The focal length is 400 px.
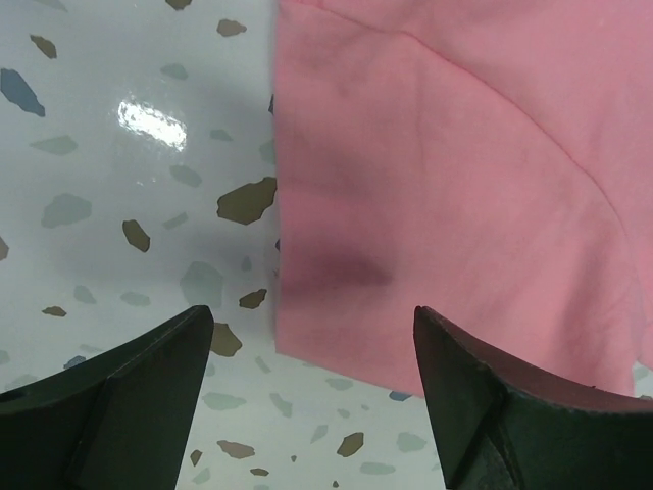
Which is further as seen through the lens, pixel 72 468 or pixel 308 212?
pixel 308 212

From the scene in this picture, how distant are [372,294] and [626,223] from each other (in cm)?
11.5

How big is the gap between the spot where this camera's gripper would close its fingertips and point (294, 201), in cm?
4.3

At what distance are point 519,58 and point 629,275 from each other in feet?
0.38

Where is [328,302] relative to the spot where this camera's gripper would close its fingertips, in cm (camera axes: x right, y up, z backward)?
(0.6, 0.1, -2.6)

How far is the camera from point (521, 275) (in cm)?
17.7

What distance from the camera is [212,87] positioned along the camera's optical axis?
0.436 feet

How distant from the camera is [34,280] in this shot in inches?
6.17

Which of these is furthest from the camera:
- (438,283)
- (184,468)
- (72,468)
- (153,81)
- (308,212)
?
(184,468)

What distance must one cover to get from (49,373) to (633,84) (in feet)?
0.88

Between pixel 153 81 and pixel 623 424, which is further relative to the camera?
pixel 153 81

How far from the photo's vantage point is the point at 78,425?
6.9 centimetres

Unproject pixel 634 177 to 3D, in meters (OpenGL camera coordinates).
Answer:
(0.124, 0.029, -0.162)

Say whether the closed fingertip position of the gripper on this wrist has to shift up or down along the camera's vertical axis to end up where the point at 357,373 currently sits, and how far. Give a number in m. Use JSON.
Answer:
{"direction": "down", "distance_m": 0.036}

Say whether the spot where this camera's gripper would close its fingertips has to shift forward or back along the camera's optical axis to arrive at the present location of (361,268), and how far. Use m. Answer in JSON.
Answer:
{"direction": "forward", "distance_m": 0.021}

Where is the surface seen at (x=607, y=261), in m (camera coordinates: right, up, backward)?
(0.125, -0.006, -0.179)

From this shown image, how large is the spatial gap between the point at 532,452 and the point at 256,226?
0.391 ft

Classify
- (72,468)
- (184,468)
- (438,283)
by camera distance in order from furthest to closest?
1. (184,468)
2. (438,283)
3. (72,468)

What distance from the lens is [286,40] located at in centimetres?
12.9

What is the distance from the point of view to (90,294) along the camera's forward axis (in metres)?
0.16

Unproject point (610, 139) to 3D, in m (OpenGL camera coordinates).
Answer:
(0.109, 0.043, -0.154)

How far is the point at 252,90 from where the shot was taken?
0.13m

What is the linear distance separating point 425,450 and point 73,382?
200 mm

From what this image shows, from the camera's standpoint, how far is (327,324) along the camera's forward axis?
179mm

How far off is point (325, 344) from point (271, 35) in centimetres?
12.8

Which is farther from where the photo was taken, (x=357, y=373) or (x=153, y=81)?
(x=357, y=373)

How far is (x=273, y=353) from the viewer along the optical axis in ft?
0.60
